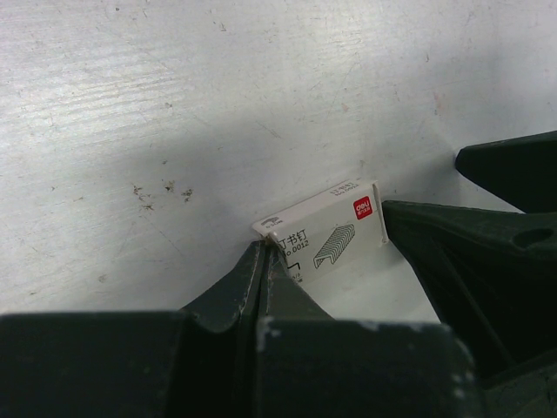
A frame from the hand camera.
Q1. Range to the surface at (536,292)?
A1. About 0.101 m

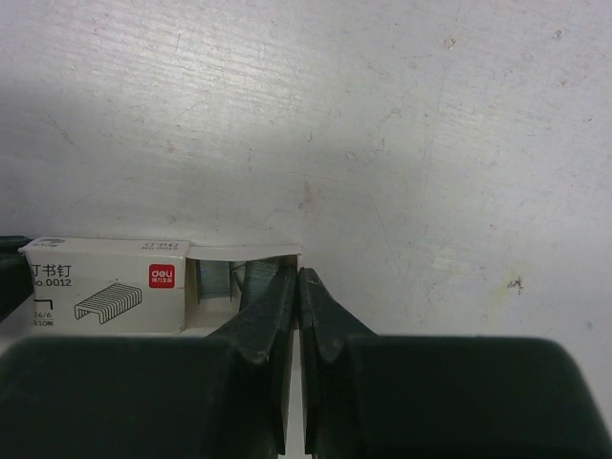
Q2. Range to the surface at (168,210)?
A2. About 0.141 m

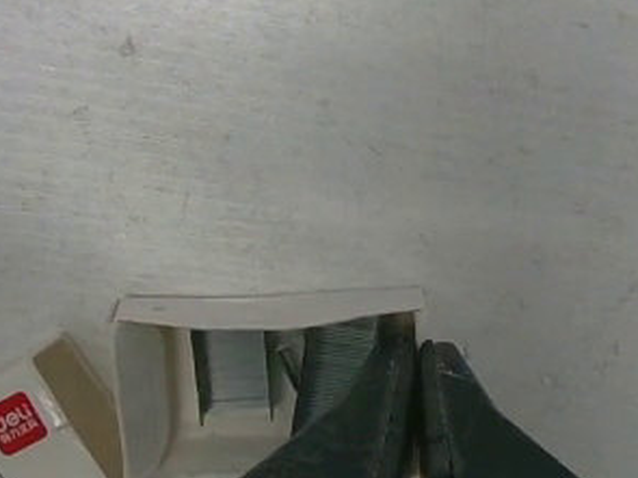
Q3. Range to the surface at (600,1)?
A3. About 0.136 m

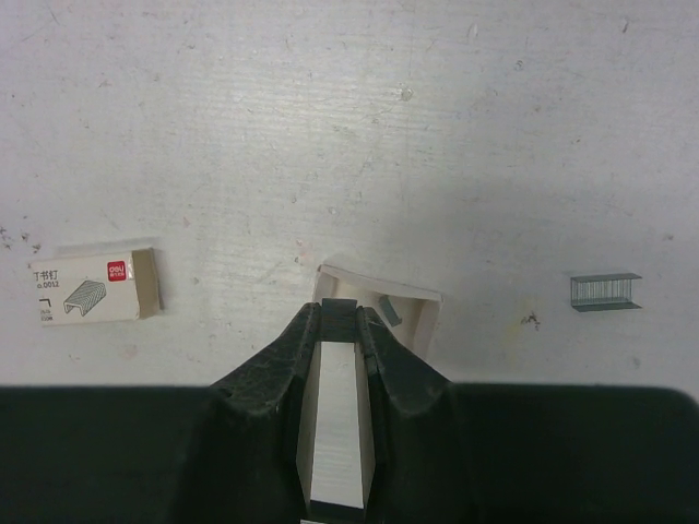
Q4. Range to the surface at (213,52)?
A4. About 0.175 m

